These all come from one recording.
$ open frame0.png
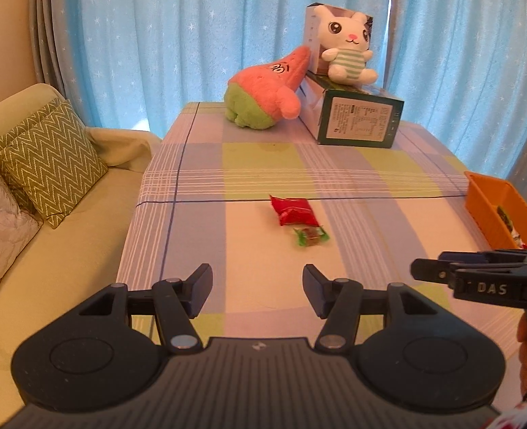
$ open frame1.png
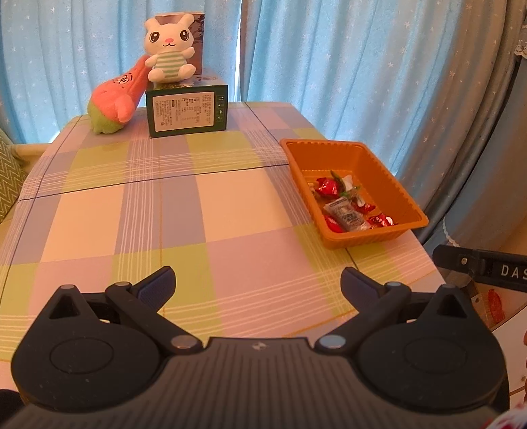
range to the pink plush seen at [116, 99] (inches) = 21
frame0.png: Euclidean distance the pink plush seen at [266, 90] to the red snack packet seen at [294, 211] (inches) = 12
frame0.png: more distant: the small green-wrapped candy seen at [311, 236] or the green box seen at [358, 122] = green box
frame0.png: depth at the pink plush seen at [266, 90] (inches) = 19
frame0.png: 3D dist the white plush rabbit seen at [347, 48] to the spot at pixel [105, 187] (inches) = 37
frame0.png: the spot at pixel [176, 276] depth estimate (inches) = 11
